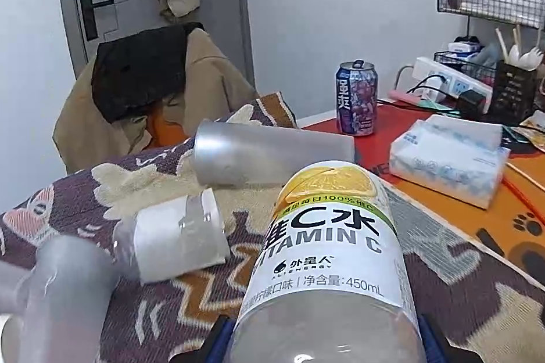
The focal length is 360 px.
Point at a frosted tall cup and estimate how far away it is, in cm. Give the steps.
Location: (265, 153)
Endpoints: (193, 154), (354, 154)
Size in pixels = 354 - 193 = 161 px
Physical size: about 18.8 cm
Depth = focal length * physical size / size in pixels = 360 * 18.8 / 161 = 42.0 cm
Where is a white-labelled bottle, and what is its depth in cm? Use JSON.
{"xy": [175, 243], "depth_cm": 28.9}
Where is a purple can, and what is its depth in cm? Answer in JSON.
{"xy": [356, 97], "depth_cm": 51.0}
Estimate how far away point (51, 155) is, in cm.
128.2
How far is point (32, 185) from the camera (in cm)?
126.7
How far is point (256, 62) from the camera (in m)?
1.699
